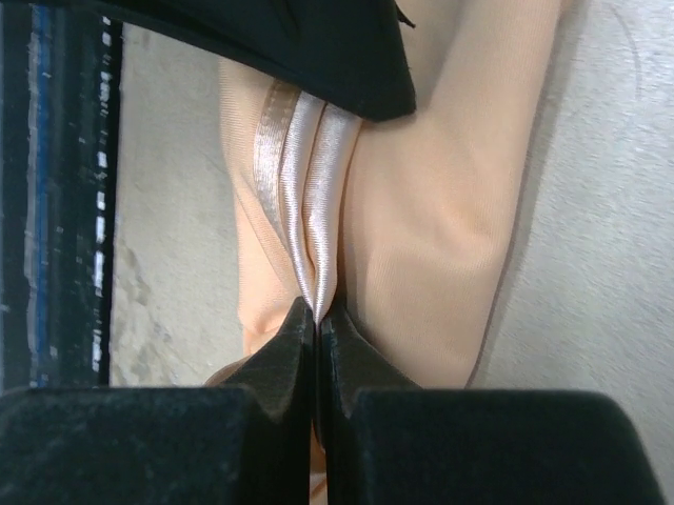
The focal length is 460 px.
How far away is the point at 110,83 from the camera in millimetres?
219

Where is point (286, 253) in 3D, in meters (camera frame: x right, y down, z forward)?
(-0.016, 0.000, 0.143)

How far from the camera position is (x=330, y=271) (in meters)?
0.129

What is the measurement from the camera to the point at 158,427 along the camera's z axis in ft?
0.104

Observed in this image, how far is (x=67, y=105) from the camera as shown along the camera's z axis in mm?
237

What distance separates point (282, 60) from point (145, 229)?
135mm

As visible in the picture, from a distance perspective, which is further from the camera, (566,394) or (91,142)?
(91,142)

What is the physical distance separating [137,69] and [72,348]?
15.7cm

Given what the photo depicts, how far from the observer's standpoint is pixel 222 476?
3.0 centimetres

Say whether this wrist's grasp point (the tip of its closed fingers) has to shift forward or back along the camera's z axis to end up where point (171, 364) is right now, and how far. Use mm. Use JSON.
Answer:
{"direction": "forward", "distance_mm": 59}

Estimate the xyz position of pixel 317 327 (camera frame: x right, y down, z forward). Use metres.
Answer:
(-0.005, 0.019, 0.117)

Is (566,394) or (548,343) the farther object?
(548,343)

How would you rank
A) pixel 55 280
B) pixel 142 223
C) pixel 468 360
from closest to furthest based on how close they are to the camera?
pixel 468 360, pixel 142 223, pixel 55 280

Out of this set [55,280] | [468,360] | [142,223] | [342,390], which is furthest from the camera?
[55,280]

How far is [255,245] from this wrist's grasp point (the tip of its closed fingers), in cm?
3.0

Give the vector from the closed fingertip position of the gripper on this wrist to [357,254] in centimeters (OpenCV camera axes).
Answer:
(1.2, -1.7, -1.5)

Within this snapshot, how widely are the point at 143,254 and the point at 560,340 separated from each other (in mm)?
179

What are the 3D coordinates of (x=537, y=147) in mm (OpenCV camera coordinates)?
(51, -27, 117)

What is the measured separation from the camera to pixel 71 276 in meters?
0.247

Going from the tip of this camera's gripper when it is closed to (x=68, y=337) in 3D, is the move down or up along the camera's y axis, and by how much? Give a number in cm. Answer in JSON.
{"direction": "down", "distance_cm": 3.1}

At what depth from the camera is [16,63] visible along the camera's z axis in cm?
26.0

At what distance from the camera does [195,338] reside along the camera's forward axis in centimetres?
19.8

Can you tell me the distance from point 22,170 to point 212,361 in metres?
0.180

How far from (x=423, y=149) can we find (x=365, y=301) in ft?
0.149

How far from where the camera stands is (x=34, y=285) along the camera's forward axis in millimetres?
267

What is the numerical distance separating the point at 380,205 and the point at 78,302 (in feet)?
0.646
